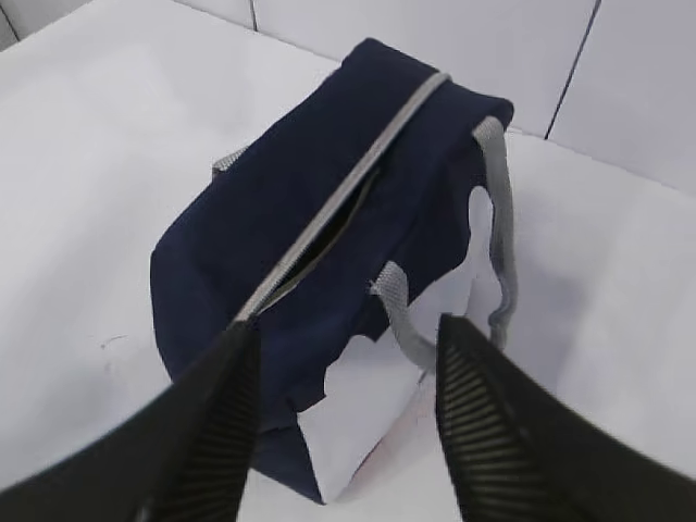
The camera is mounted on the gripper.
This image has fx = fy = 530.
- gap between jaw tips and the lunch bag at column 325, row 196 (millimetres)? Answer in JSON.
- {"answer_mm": 119}
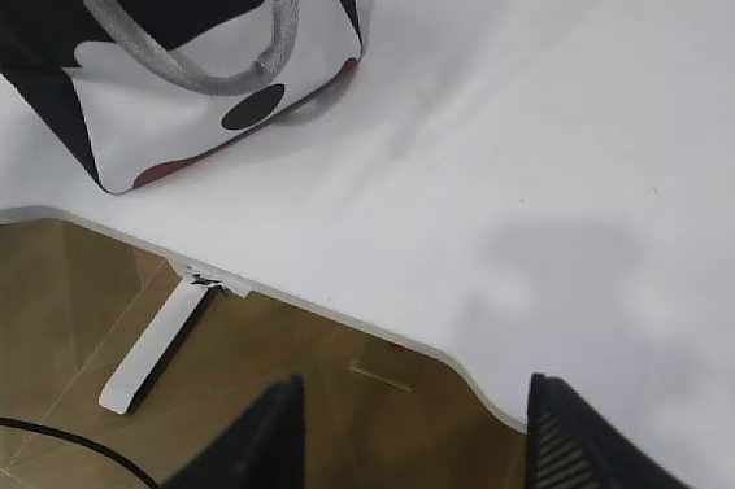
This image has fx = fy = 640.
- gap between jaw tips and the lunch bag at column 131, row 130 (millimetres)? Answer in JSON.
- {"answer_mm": 392}
